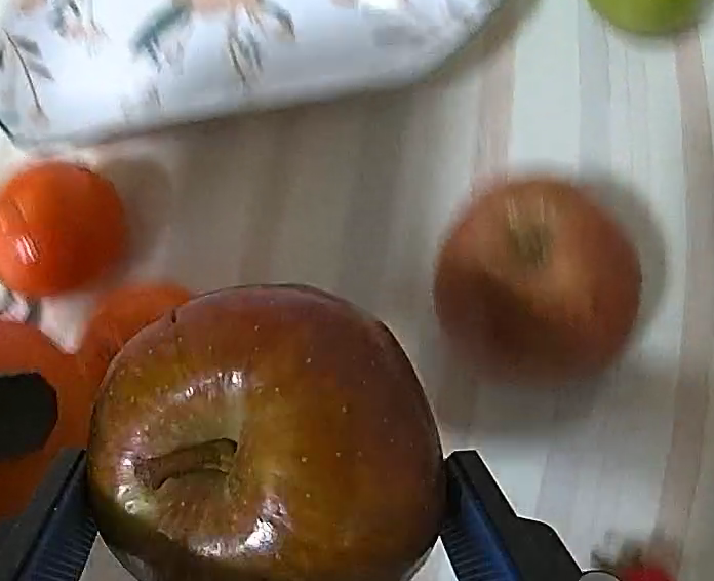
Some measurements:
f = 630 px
Depth reading at the surface at (x=622, y=93) (cm)? Number only.
22.7
From the camera, how far is the surface at (x=673, y=265) (cm)? Number only.
20.6
Tell me if the surface at (x=295, y=219) is farther away than the surface at (x=598, y=248).
yes
